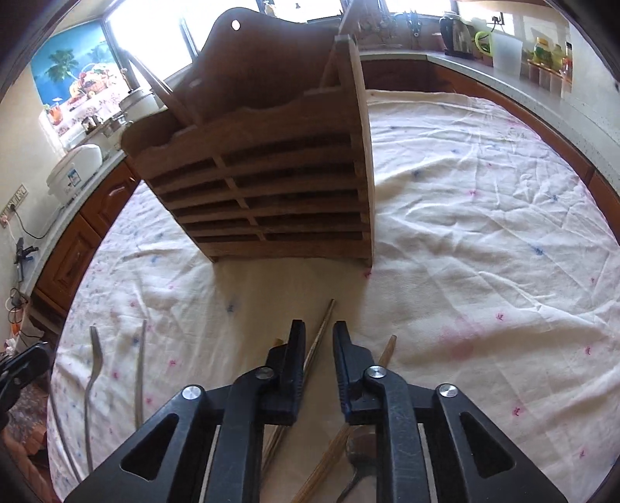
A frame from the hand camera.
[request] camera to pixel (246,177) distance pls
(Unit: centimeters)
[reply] From the viewpoint of this photo, pixel (246,177) is 11.8 centimeters away.
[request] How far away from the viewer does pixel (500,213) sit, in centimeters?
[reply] The camera is separated from pixel (500,213) by 15.9 centimeters.
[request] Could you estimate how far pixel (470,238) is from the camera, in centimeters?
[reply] The camera sees pixel (470,238) at a depth of 15.4 centimeters.
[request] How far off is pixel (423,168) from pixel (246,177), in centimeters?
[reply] The distance from pixel (246,177) to pixel (423,168) is 18.1 centimeters.
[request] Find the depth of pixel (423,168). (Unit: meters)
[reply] The range from the camera to pixel (423,168) is 0.211 meters.
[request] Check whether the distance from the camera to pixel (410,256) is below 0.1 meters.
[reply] Nope.
